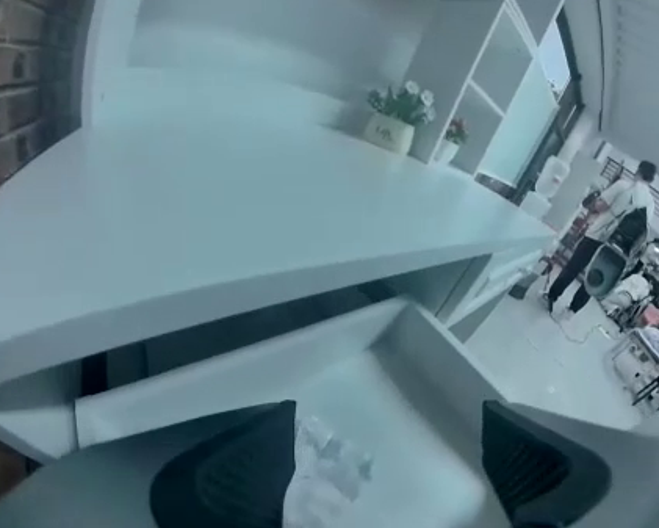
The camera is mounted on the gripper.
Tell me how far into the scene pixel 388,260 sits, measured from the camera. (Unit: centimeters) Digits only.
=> 12.4
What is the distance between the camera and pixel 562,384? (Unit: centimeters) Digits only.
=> 87.0
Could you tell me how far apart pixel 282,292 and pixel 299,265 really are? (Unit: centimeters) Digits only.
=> 1.3
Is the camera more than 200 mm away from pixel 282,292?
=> No.
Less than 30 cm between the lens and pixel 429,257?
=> Yes.
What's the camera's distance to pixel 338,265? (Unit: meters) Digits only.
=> 0.106
